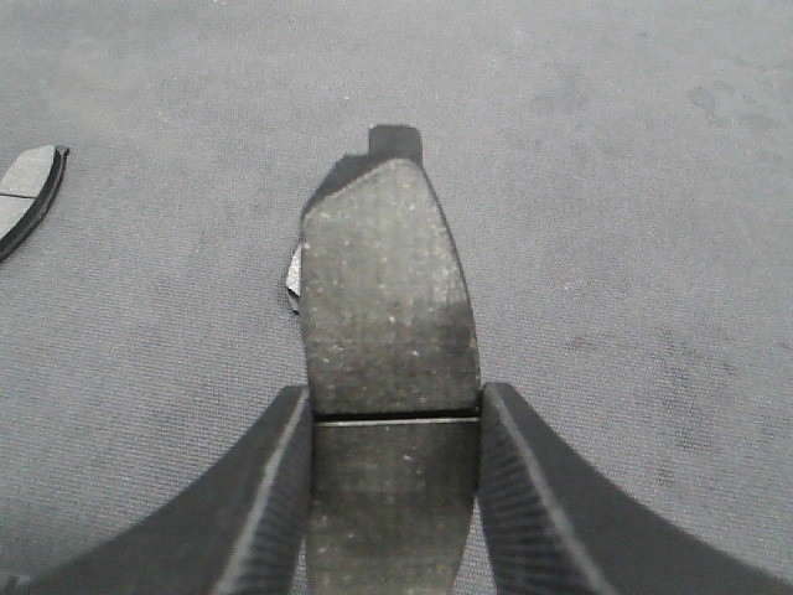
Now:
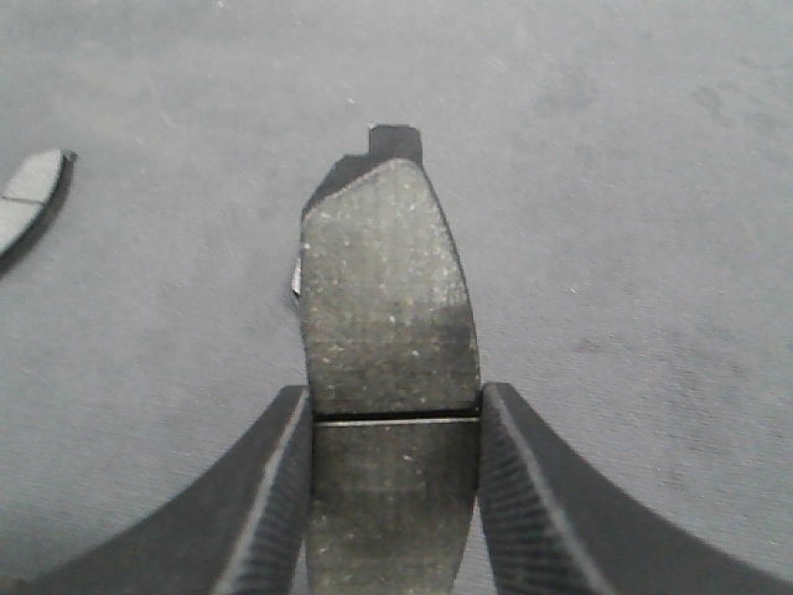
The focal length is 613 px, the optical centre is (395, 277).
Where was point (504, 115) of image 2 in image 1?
[499, 114]
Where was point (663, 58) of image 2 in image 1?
[658, 58]
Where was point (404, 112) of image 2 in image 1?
[399, 109]
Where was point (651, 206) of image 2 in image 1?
[644, 205]
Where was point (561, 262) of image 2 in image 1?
[555, 260]
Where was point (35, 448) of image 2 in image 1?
[25, 443]
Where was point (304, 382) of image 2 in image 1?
[301, 380]
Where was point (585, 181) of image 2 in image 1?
[579, 180]
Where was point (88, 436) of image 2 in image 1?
[79, 432]
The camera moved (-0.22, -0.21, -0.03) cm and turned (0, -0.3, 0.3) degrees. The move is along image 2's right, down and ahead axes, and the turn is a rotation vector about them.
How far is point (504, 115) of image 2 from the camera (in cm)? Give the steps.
Same point in image 1: (499, 114)
Lens distortion: small
Corrected for the turn = (499, 114) rotated by (0, 0.3, -0.3) degrees = (501, 113)
Parallax in x = 501 - 504 = -3 px, too small to triangulate
Depth by eye ≈ 46.7 cm
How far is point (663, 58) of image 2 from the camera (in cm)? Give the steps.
Same point in image 1: (658, 58)
Lens distortion: small
Corrected for the turn = (658, 58) rotated by (0, 0.3, -0.3) degrees = (661, 56)
Parallax in x = 661 - 663 = -2 px, too small to triangulate
Depth by eye ≈ 50.0 cm
